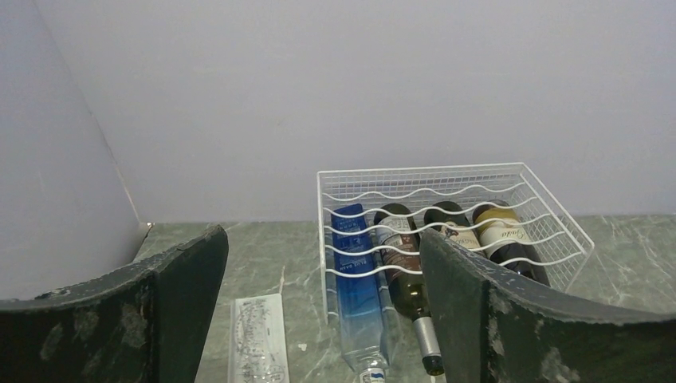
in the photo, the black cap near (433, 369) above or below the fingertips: below
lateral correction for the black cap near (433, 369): right
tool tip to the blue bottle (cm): 34.2
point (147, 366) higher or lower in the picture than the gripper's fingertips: lower
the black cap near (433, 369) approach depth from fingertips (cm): 2.1
